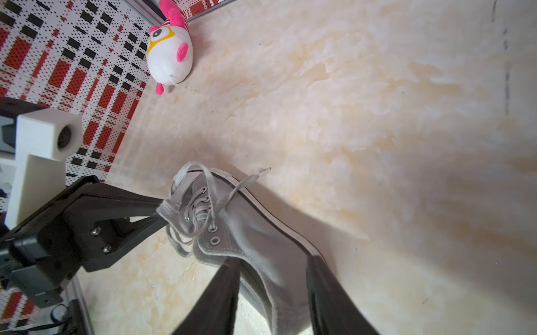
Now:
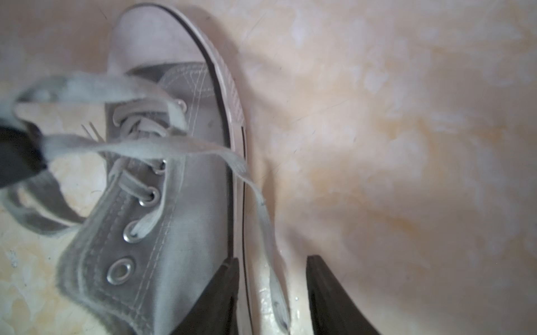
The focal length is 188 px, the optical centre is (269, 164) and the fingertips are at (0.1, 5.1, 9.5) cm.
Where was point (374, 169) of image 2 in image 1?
[323, 183]
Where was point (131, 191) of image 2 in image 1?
[202, 218]
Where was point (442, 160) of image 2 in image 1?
[360, 167]
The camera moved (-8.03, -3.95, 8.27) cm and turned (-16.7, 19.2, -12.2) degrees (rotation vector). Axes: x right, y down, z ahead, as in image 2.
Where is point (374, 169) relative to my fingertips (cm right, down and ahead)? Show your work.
Match in image 1: (323, 183)
Lens distortion: small
Corrected for the turn = (323, 183) rotated by (16.7, -19.2, 12.2) degrees = (260, 132)
Parallax in x = 260 - 374 = -114 px
Pixels from centre = 260 - 269 = -9 px
Depth = (focal length × move right - pixels from centre × move ahead) / parallax = (188 × (-8.03) - (-9) × 8.27) / (-114) = (-1509.64 - (-74.43)) / (-114) = -1435.21 / (-114) = 12.6 cm
Right of the camera = (x - centre x) × depth / focal length = (374 - 269) × 12.6 / 188 = 7.0 cm
Down from the camera = (y - centre y) × depth / focal length = (169 - 164) × 12.6 / 188 = 0.3 cm
Offset = (right, down, depth) - fingertips = (7.0, 0.3, 12.6) - (0.1, 5.1, 9.5) = (6.9, -4.8, 3.1) cm
Between the fingers? no
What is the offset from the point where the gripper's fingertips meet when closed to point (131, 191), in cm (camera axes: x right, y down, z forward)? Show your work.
Match in image 1: (202, 218)
Lens distortion: small, but non-square pixels can throw off triangulation
Depth ≈ 9.2 cm
Right of the camera = (x - centre x) × depth / focal length = (131 - 269) × 9.2 / 188 = -6.8 cm
Down from the camera = (y - centre y) × depth / focal length = (191 - 164) × 9.2 / 188 = 1.3 cm
Offset = (right, down, depth) - fingertips = (-6.8, 1.3, 9.2) - (0.1, 5.1, 9.5) = (-6.9, -3.8, -0.3) cm
Between the fingers? no
